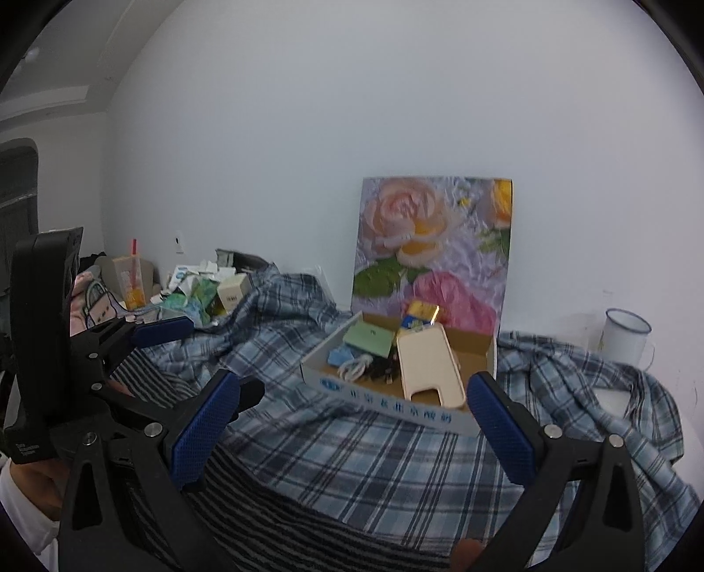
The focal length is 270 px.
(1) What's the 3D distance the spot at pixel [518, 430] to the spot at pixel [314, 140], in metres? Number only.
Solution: 0.651
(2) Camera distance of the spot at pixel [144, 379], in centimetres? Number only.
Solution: 26.8
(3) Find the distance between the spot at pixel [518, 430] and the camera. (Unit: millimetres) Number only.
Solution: 65
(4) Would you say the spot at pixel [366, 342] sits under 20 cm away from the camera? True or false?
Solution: False.
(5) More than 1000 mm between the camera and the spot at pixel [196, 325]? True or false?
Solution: False.
